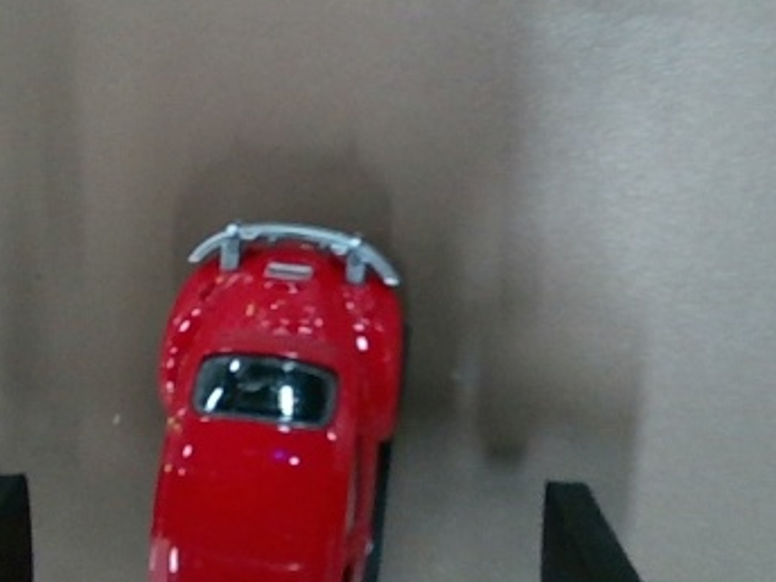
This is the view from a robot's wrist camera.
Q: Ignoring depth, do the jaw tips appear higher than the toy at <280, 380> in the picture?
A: Nope.
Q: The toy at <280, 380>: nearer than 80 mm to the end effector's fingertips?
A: Yep.
